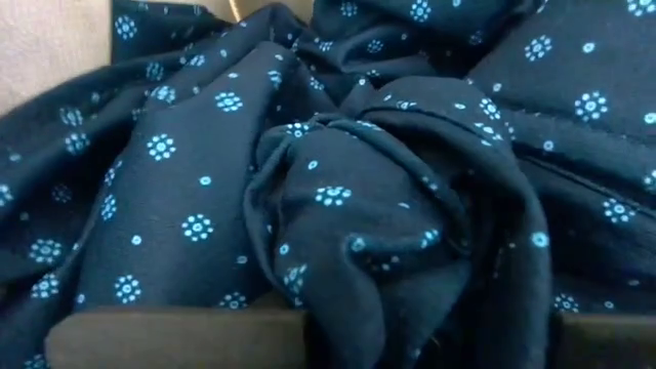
Question: What is the depth value of the point at 121,319 (cm)? No need to be exact. Digits only.
Answer: 4

Question: Find the distance between the point at 605,341 and the camera. [cm] No need to be exact. Digits only.
Answer: 3

Question: The point at 605,341 is how far from the point at 210,318 (cm)? No need to be exact. Digits only.
Answer: 4

Question: Find the depth of the point at 128,350. [cm] No need to be exact. Digits only.
Answer: 4

Question: Looking at this photo, what's the depth of the point at 84,338 (cm)? No need to be exact. Digits only.
Answer: 4

Question: Please determine how far apart the point at 608,346 and the point at 84,338 are. [cm] No need to be exact. Digits only.
Answer: 6

